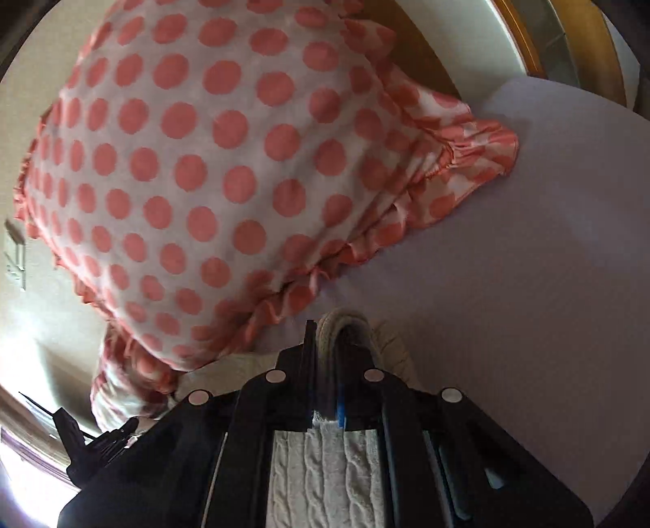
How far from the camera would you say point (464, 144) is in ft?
0.599

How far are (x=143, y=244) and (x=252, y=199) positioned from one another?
107 mm

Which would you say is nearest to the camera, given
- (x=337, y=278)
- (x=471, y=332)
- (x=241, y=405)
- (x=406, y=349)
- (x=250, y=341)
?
(x=241, y=405)

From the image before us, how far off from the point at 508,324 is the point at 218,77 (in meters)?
0.239

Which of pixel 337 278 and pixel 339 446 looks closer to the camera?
pixel 339 446

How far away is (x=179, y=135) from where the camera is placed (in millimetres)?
141

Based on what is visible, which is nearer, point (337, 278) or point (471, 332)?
point (471, 332)

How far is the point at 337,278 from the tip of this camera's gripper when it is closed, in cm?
9.6

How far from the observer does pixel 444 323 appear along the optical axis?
134 mm

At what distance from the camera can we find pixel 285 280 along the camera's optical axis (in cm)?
23.0

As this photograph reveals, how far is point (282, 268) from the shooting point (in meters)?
0.211

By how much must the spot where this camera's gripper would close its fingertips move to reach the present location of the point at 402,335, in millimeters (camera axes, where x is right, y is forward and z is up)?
(48, 20, -8)

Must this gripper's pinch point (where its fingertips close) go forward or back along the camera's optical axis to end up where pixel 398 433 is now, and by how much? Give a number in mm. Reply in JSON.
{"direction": "back", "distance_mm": 78}

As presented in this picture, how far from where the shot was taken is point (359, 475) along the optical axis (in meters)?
0.104

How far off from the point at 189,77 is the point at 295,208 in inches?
5.24

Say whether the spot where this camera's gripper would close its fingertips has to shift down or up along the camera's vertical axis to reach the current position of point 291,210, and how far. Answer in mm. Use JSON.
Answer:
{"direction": "up", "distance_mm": 78}

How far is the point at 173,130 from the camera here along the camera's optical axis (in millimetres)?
137

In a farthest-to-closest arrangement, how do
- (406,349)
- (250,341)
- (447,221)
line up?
(250,341) → (447,221) → (406,349)

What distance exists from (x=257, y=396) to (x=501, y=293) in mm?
133

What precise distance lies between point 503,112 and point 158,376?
0.534 meters

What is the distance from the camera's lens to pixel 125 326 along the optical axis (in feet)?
0.713

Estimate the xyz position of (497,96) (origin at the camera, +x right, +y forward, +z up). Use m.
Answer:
(0.211, 0.198, 0.207)

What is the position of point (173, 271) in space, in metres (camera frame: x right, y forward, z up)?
(-0.132, 0.189, -0.006)

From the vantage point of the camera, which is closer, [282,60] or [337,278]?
[282,60]

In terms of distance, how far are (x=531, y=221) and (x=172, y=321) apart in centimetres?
31.2

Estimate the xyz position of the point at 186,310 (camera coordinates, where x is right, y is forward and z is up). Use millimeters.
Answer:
(-131, 207, -43)

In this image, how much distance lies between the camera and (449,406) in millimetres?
60
